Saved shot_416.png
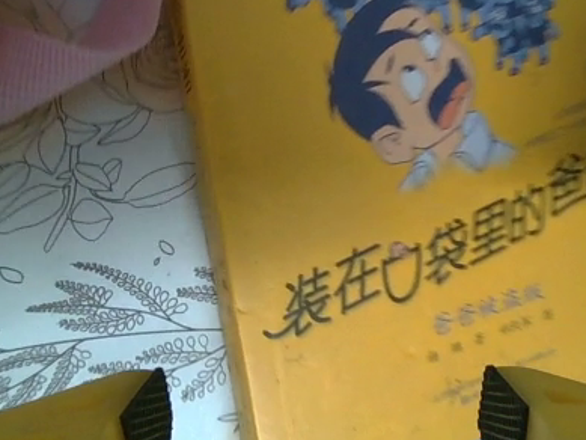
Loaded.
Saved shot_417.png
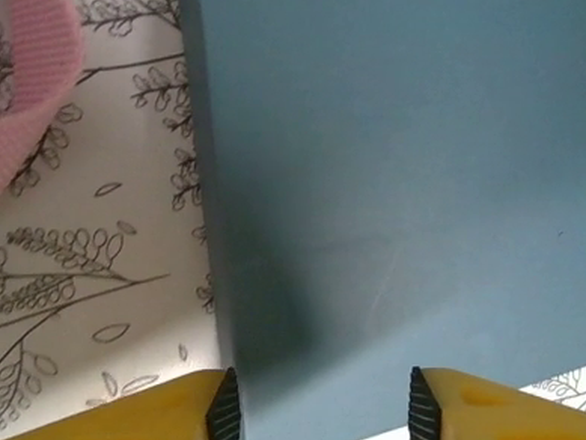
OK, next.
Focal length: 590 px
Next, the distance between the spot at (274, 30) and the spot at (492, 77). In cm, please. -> 4.5 cm
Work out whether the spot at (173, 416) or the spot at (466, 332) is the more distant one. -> The spot at (466, 332)
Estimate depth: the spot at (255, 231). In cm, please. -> 10.2 cm
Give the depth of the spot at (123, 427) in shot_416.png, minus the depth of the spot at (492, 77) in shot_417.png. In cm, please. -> -3.5 cm
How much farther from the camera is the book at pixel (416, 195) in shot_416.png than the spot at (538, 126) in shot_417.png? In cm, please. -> 3.9 cm
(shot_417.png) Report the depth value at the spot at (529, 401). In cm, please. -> 7.7 cm
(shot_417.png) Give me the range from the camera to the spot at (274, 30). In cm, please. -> 9.6 cm
